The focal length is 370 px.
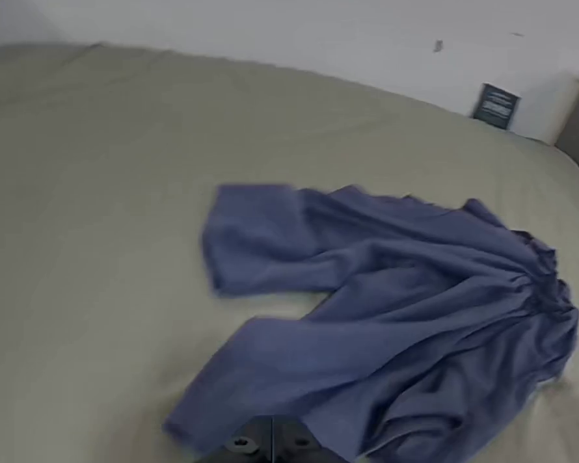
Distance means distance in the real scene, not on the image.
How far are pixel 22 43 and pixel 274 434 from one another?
110.3cm

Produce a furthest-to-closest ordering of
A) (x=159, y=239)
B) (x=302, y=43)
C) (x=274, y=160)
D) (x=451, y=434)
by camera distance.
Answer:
1. (x=302, y=43)
2. (x=274, y=160)
3. (x=159, y=239)
4. (x=451, y=434)

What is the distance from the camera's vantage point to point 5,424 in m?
0.18

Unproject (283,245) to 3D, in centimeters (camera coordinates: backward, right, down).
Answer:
(-36.6, -0.6, 1.4)

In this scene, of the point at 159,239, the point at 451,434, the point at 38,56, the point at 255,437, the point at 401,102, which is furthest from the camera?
the point at 401,102

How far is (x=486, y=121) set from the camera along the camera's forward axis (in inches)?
48.58

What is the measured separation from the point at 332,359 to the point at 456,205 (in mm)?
373

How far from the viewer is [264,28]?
3.386 feet

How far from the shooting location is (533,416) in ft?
0.96

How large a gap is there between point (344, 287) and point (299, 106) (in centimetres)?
44.4

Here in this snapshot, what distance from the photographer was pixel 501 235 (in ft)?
1.53

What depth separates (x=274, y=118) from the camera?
61.2 centimetres

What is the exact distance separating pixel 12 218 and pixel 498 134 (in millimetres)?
1154

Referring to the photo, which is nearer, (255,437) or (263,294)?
(255,437)

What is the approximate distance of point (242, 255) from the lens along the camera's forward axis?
0.35m

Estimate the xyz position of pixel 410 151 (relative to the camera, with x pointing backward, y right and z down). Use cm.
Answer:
(-65.3, 22.2, -14.9)

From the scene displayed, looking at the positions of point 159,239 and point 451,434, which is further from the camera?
point 159,239

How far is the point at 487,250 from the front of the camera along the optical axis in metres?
0.45

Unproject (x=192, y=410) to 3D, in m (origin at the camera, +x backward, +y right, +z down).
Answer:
(-0.232, -0.068, 0.125)

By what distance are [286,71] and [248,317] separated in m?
0.72

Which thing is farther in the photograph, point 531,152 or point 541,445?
point 531,152

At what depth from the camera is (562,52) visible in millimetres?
1027

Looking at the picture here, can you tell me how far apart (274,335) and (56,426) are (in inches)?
7.07
